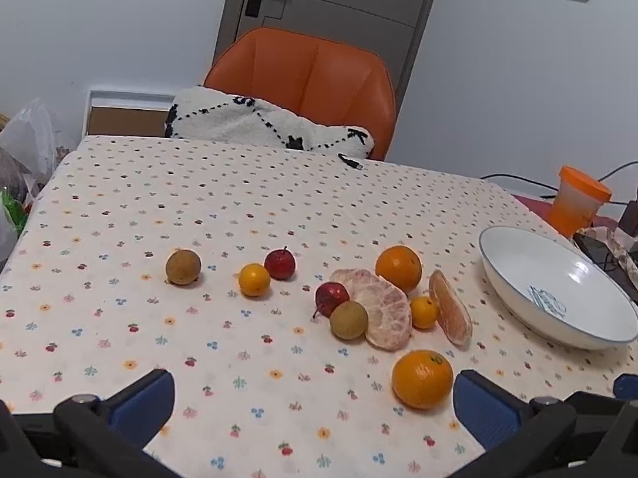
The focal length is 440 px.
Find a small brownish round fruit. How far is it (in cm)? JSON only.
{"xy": [184, 266], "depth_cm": 31.0}
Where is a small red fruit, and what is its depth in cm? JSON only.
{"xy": [278, 263], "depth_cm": 35.1}
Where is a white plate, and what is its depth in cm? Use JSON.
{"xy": [549, 287], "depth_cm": 46.3}
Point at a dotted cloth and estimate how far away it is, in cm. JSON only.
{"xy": [278, 406], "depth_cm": 24.9}
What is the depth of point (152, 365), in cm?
24.8
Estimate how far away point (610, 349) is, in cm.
39.5
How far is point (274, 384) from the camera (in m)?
0.263
